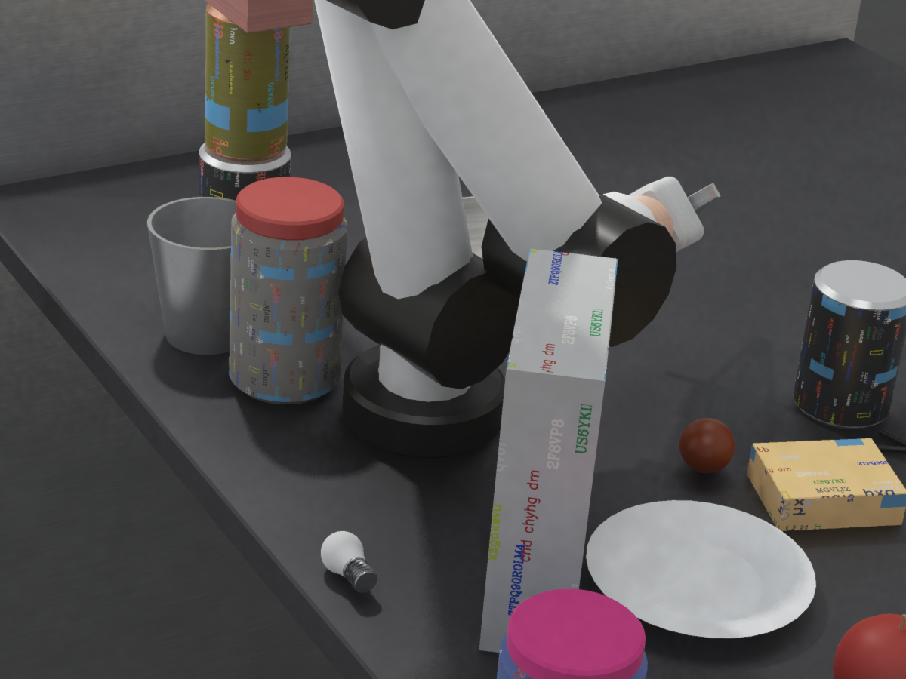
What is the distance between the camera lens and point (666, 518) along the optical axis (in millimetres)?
1332

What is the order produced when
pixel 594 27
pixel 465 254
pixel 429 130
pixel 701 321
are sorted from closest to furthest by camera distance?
pixel 429 130 < pixel 465 254 < pixel 701 321 < pixel 594 27

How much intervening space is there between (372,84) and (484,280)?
7.12 inches

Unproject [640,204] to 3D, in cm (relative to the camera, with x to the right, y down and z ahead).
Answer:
(13.3, -9.6, 138.0)

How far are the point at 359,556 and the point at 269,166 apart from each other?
419 millimetres

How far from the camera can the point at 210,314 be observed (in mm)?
1480

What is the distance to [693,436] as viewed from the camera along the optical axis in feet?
4.550

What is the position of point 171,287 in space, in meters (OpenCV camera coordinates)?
(-0.213, -0.039, 1.473)

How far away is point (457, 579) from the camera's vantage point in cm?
127.5

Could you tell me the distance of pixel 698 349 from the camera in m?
1.563

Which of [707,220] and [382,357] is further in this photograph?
[707,220]

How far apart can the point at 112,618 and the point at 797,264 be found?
0.819 meters

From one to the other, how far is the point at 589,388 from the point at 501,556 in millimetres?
131

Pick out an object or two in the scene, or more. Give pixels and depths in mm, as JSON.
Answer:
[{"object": "ball", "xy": [707, 445], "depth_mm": 1381}, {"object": "jar", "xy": [287, 290], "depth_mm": 1393}]

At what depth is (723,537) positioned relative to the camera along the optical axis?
4.344 feet

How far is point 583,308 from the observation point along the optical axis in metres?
1.179

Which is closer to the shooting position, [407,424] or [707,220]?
[407,424]

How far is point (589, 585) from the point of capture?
1280mm
